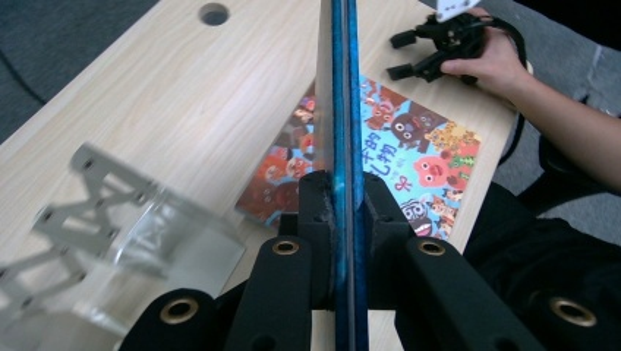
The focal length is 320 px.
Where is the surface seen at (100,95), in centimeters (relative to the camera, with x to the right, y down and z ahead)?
(-30.0, -11.4, 45.1)

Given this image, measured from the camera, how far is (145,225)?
0.40 m

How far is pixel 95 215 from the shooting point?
12.39 inches

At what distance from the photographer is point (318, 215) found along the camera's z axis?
3.25 inches

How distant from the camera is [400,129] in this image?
0.45m

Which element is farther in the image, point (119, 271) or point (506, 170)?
point (506, 170)

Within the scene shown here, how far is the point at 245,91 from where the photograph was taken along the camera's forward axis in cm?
48.0

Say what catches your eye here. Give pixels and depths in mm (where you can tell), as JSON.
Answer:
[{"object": "thin cover", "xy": [340, 110], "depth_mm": 94}, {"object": "clear stand", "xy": [138, 249]}]

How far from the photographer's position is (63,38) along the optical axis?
120.1cm

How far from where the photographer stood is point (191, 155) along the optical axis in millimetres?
437

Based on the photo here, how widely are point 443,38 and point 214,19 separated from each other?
36.3 cm

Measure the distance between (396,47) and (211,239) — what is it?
422 mm

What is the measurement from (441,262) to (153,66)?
1.707 ft

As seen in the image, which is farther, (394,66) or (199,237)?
(394,66)

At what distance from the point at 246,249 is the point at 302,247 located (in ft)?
1.15

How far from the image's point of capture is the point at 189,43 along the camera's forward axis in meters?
0.50

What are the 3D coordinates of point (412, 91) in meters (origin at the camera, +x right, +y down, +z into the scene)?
(0.165, -0.137, 0.515)

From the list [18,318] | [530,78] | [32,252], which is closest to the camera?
[18,318]
